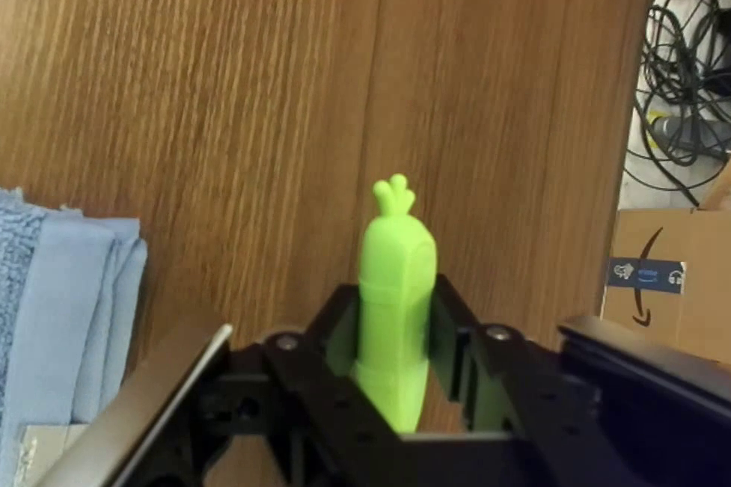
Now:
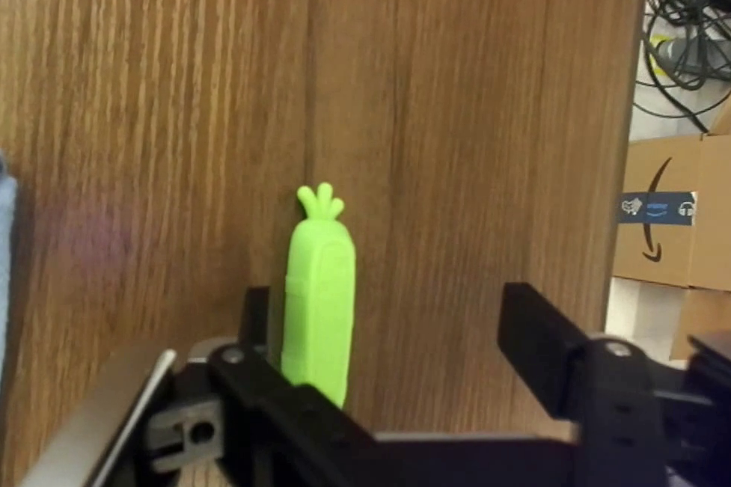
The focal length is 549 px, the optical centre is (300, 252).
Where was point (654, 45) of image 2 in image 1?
[650, 121]
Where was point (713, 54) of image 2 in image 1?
[705, 134]
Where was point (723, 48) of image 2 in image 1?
[715, 129]
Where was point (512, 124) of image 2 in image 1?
[518, 212]
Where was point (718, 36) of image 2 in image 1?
[711, 117]
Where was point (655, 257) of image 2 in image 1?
[645, 322]
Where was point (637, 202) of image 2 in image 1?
[629, 267]
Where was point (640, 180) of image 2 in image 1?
[632, 247]
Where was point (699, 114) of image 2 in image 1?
[691, 188]
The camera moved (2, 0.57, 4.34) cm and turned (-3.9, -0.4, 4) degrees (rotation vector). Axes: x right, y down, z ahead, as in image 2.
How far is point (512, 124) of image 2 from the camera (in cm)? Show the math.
Match in image 1: (518, 212)
Lens distortion: small
With the camera's turn undone = (518, 212) rotated by (3.9, 0.4, -4) degrees = (520, 159)
Disparity in y = 159 - 124 = 35 px
Pixels from centre = 159 - 252 = -93 px
Depth = (focal length * move down - pixels from centre * move ahead) / disparity = (549 * 0.57 - (-93) * 4.34) / 35 = (312.93 - (-403.62)) / 35 = 716.55 / 35 = 20.5 cm
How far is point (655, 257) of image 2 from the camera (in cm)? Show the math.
Match in image 1: (645, 322)
Lens distortion: small
With the camera's turn undone = (645, 322) rotated by (3.9, 0.4, -4) degrees = (651, 260)
Disparity in x = 651 - 655 = -4 px, too small to triangulate
Depth by eye ~ 117.2 cm
